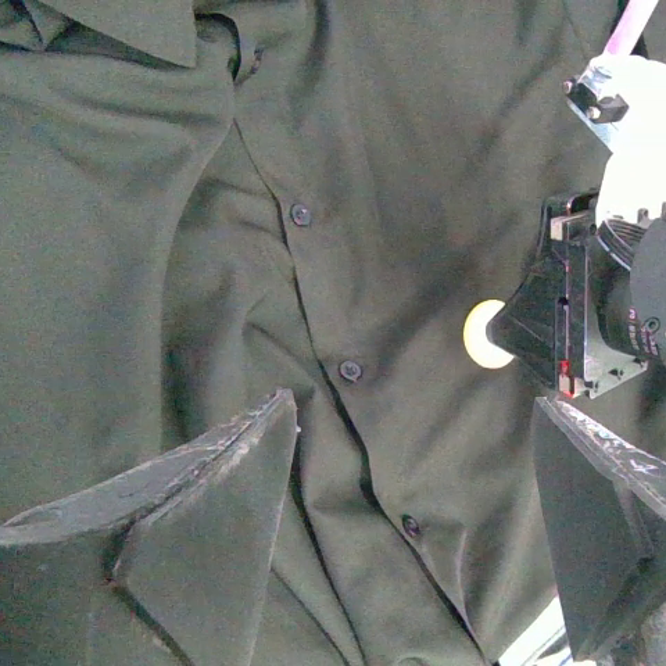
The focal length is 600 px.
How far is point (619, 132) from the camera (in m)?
0.256
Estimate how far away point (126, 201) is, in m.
0.268
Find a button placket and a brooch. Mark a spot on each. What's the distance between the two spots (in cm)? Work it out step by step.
Button placket: at (348, 369), depth ≈ 33.8 cm
Brooch: at (483, 335), depth ≈ 37.8 cm
Offset in the image plane ≈ 8.3 cm
Depth offset = 37.8 - 33.8 = 4.0 cm
Total distance = √(offset in the image plane² + depth offset²) = √(8.3² + 4.0²) = 9.2 cm
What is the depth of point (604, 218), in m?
0.266
